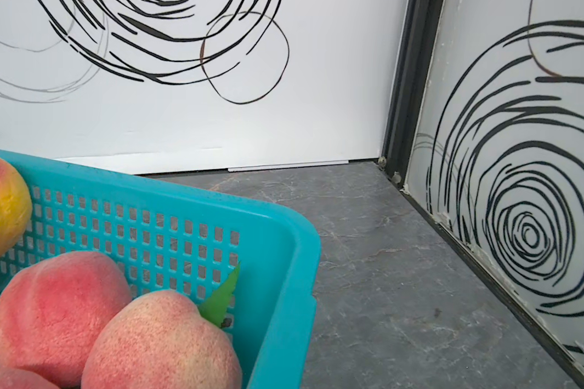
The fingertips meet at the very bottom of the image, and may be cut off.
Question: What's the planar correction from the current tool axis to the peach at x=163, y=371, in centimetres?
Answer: In gripper coordinates, pointing the fingers straight at the peach at x=163, y=371 calls for a shift of 4.0 centimetres to the left and 6.3 centimetres down.

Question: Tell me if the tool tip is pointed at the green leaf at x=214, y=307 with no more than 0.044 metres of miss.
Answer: nope

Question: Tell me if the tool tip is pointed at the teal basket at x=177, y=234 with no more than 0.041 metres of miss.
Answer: nope

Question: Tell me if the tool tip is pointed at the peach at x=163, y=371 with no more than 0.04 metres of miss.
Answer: nope

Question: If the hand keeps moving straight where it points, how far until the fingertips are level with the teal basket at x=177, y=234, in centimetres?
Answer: Roughly 13.5 centimetres.

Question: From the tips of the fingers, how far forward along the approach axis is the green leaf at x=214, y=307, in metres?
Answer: Roughly 0.092 metres ahead of the tips.

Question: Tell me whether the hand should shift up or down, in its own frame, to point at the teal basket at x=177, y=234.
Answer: The gripper should go down.

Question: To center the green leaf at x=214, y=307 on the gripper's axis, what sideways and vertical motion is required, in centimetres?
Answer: The gripper should go 2.1 centimetres to the left and 7.2 centimetres down.

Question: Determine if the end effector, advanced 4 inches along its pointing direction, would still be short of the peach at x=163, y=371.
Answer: nope

